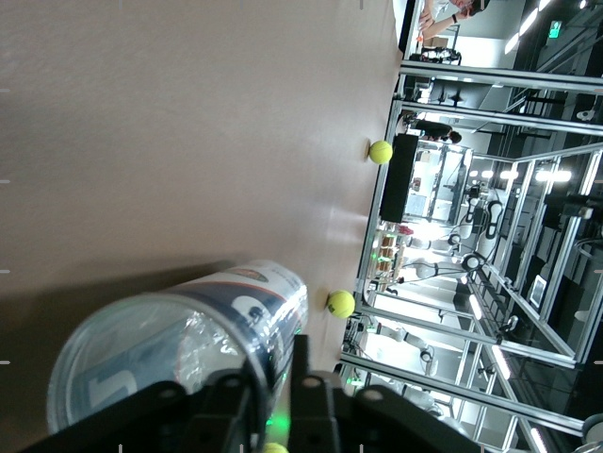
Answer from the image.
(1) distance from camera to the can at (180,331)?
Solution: Approx. 19.5 cm
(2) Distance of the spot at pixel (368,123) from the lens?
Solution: Approx. 94.8 cm
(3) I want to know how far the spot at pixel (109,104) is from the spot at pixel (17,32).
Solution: Approx. 4.1 cm
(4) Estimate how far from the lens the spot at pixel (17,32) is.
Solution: Approx. 11.7 cm
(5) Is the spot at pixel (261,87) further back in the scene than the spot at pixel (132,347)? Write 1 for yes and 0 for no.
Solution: 1
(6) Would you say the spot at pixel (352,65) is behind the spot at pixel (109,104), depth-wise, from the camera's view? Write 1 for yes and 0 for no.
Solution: 1
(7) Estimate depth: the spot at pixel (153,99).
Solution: Approx. 18.1 cm
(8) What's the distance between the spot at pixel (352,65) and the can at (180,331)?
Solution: Approx. 55.0 cm
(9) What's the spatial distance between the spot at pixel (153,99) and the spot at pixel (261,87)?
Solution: Approx. 13.3 cm
